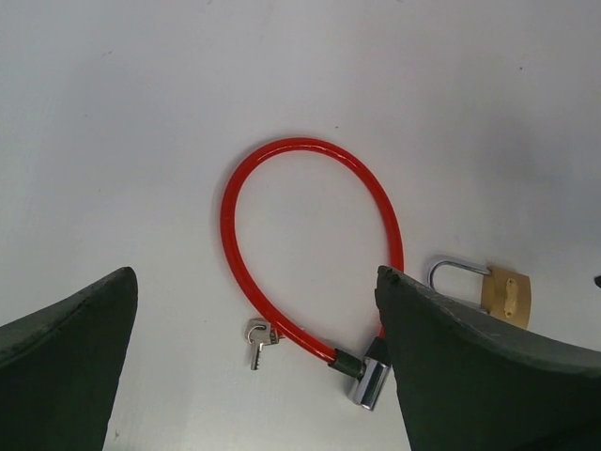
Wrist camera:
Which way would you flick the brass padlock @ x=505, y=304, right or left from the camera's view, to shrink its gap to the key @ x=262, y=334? left
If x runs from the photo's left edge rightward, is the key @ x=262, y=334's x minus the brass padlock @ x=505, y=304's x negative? yes
